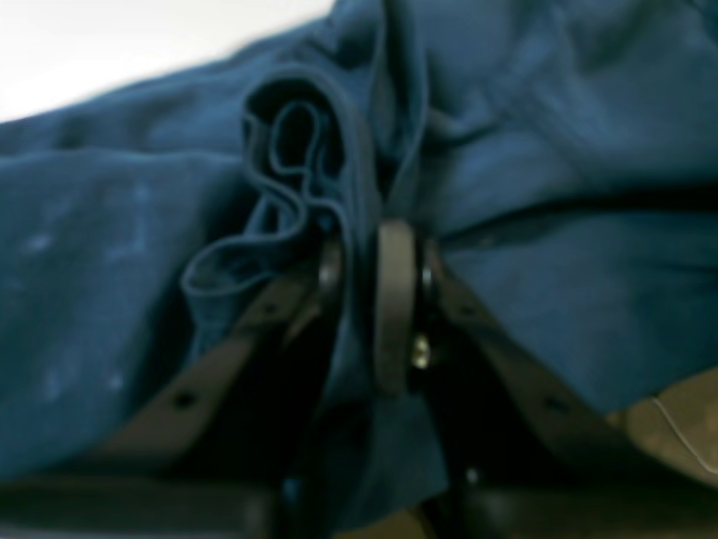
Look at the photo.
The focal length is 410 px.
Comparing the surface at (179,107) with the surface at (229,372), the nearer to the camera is the surface at (229,372).
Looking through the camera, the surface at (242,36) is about 0.168m away.
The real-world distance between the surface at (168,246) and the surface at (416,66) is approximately 0.097m.
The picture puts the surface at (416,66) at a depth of 0.130m.
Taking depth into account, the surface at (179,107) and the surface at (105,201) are 0.042m apart.
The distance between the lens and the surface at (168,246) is 0.128m.
